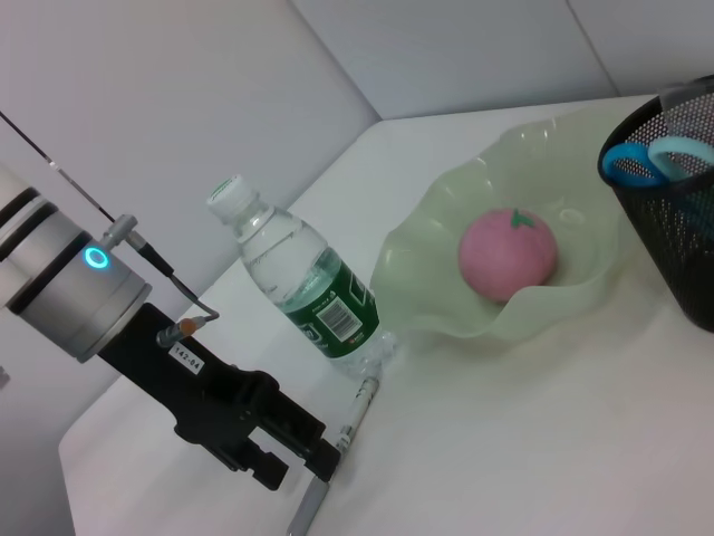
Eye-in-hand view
Q: What's the range from the camera to the silver pen at [341, 438] (inches)? Format: JSON
A: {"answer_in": 18.3}
Q: What's the distance from my viewpoint to the bottle at [297, 287] (inches)? Format: JSON
A: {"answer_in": 18.6}
Q: What's the depth to the spot at pixel [391, 93] (inches)? Format: JSON
A: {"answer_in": 34.7}
Q: how far away is the silver pen at [341, 438] from the bottle at [297, 287]
Report lengths in inches. Format: JSON
A: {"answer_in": 4.3}
Q: distance from camera to the spot at pixel [610, 316] (inches)? Format: JSON
A: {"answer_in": 15.9}
